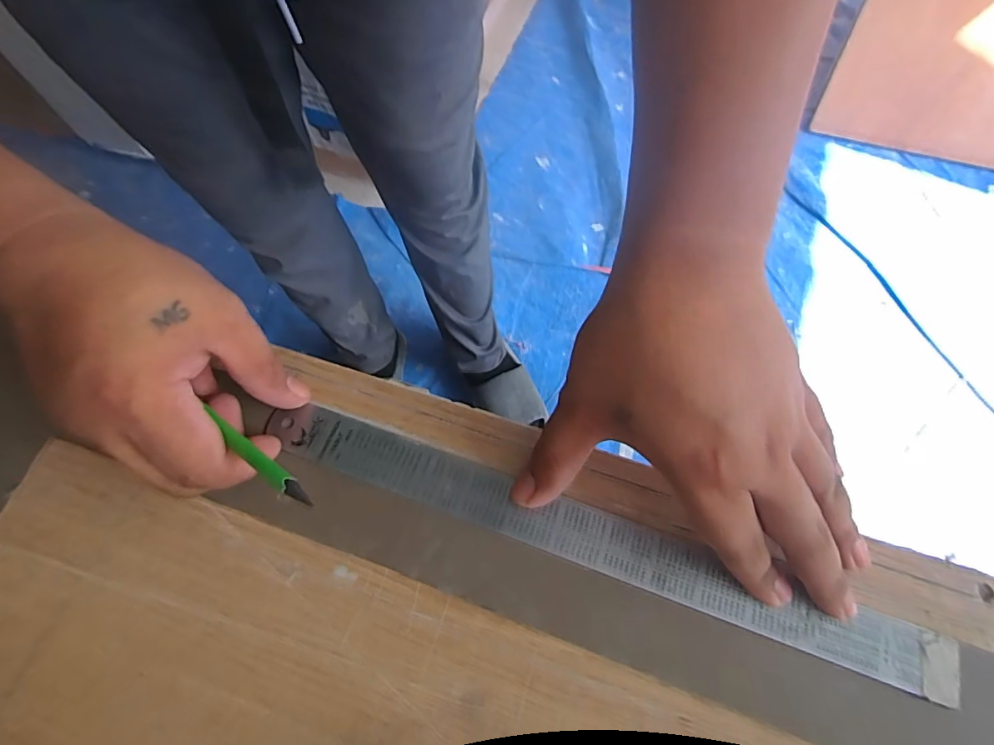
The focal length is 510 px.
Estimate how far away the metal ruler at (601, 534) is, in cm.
24.3
